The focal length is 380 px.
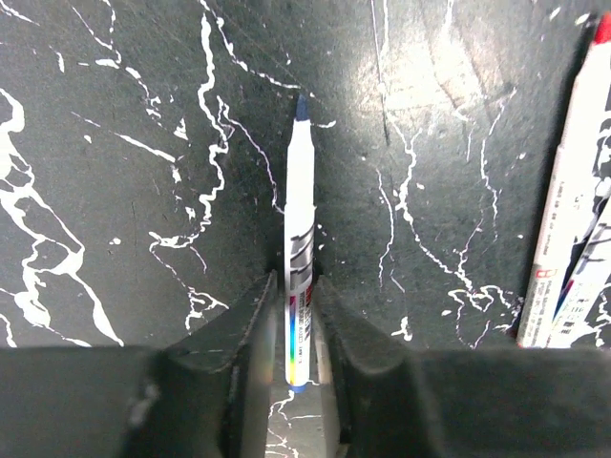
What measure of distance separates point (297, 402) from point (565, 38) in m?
0.188

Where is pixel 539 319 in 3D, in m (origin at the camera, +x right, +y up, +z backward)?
(0.098, -0.036, -0.151)

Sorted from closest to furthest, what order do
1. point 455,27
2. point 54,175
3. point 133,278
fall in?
1. point 455,27
2. point 54,175
3. point 133,278

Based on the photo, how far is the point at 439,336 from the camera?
6.67 inches

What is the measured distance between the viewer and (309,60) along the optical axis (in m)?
0.103

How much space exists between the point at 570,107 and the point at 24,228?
0.601 feet

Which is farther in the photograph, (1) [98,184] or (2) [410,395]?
(1) [98,184]

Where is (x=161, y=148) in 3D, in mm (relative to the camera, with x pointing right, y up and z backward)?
(-43, 26, -117)

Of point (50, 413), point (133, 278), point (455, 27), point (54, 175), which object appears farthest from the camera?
point (133, 278)

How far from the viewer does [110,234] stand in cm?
13.5

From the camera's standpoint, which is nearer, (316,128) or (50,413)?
(50,413)

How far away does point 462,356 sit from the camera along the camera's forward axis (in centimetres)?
3.4

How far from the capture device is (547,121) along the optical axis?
0.113m

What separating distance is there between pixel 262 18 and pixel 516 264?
127 mm

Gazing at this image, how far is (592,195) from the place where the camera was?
0.128 metres

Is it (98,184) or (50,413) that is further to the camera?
(98,184)

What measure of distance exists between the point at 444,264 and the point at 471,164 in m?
0.042

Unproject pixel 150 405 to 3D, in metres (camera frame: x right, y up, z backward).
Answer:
(-0.013, -0.015, -0.033)

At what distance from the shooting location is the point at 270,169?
0.122 metres

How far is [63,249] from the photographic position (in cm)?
13.9

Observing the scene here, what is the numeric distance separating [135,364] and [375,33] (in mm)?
99

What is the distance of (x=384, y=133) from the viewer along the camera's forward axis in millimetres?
115

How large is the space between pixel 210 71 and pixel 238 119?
1.5cm
